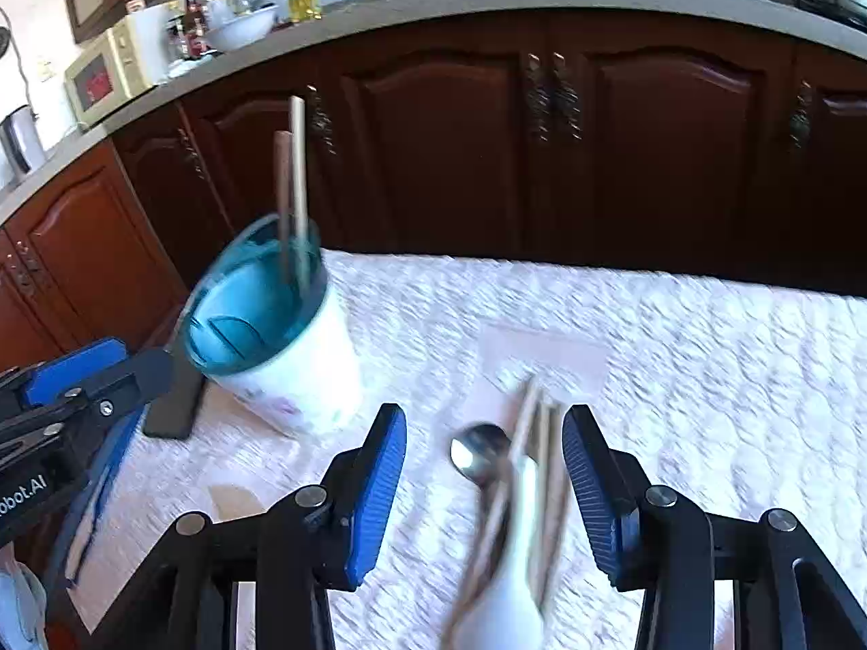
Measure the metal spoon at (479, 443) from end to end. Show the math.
True size ≈ 4.2 cm
Edges: (471, 481), (485, 422)
Size in pixels = √((485 - 471)² + (481 - 422)²) = 61 px
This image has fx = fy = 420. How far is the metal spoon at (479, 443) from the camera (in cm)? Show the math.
Distance from the camera = focal length × true size / size in pixels = 420 × 4.2 / 61 = 28.9 cm
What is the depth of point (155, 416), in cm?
32.8
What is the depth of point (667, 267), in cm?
75.6
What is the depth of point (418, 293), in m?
0.350
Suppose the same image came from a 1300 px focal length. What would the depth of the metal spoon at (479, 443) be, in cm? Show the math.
Distance from the camera = focal length × true size / size in pixels = 1300 × 4.2 / 61 = 89.5 cm
